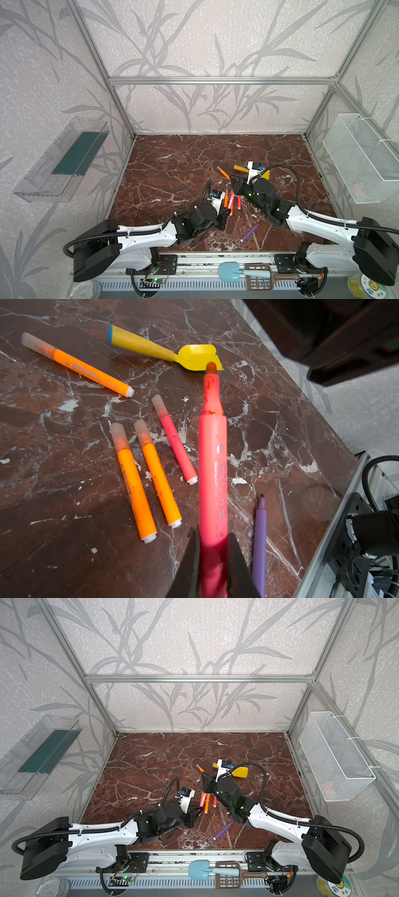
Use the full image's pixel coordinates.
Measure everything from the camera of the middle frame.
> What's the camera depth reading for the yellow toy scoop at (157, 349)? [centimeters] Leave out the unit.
29.6
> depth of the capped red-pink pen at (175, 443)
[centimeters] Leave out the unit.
23.4
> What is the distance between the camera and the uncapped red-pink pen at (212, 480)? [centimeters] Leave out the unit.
8.0
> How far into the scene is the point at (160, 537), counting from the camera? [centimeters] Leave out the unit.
18.9
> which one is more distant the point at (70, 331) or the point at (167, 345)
point at (167, 345)
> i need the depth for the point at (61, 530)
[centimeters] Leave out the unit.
16.5
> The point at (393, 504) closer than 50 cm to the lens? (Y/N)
Y
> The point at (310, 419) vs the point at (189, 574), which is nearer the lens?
point at (189, 574)
